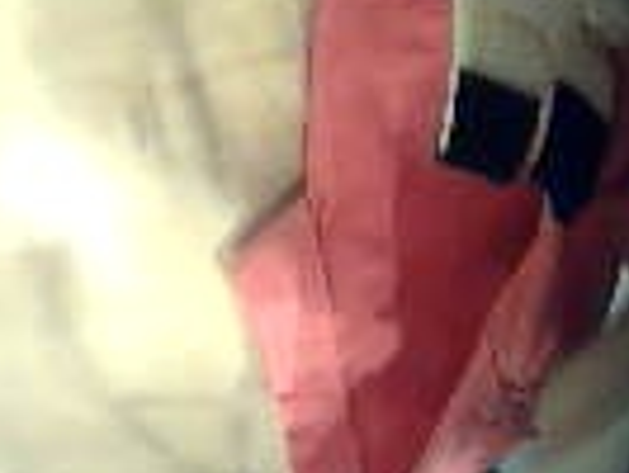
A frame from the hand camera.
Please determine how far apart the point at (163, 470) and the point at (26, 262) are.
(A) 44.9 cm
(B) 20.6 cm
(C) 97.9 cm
(B) 20.6 cm
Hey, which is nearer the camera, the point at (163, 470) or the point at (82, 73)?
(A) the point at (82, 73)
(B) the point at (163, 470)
(A) the point at (82, 73)
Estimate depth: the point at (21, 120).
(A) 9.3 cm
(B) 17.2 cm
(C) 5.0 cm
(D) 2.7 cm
(A) 9.3 cm
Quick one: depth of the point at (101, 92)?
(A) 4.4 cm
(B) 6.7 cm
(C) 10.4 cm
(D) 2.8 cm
(C) 10.4 cm
